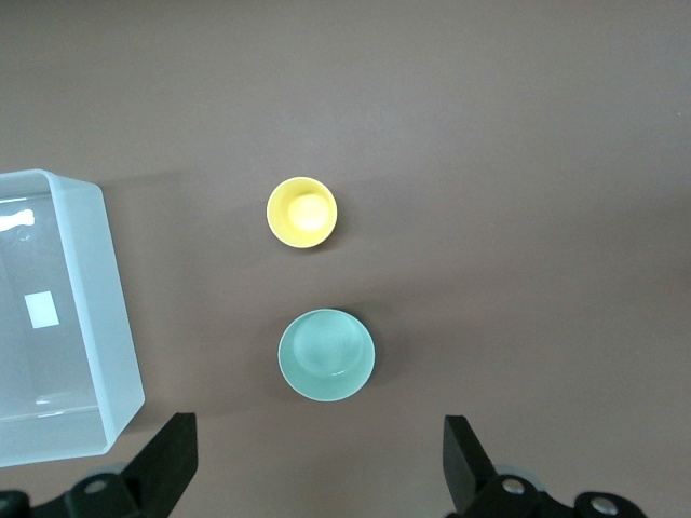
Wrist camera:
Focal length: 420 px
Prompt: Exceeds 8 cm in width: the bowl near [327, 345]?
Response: yes

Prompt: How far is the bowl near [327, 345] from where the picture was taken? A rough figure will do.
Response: Depth: 0.56 m.

